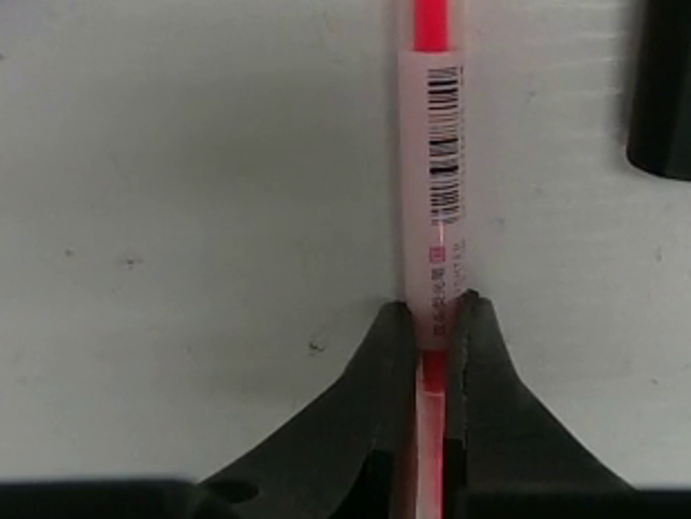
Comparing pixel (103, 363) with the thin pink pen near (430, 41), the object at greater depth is pixel (103, 363).
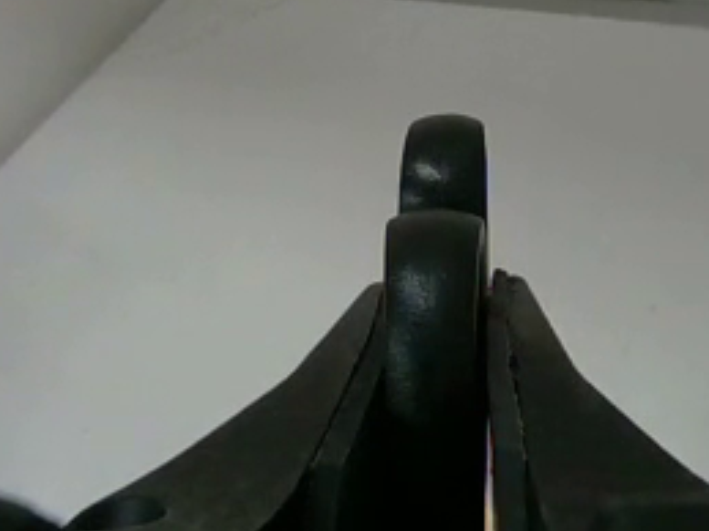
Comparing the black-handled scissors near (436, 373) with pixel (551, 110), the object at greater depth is pixel (551, 110).
